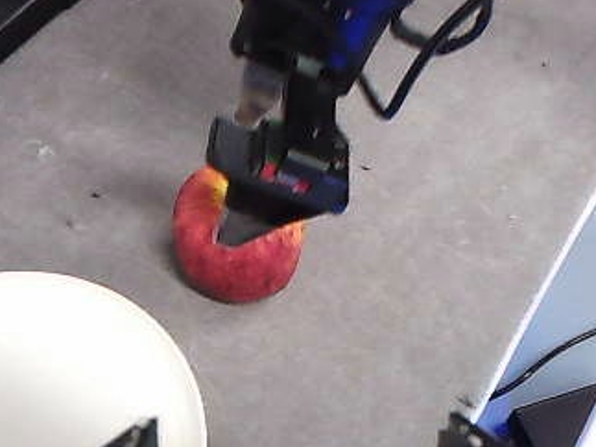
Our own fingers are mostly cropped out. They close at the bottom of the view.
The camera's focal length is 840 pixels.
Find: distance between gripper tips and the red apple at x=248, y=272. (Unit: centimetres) 30.6 centimetres from the fingertips.
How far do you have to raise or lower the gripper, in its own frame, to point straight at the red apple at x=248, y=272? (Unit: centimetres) Shift 8.0 centimetres down.
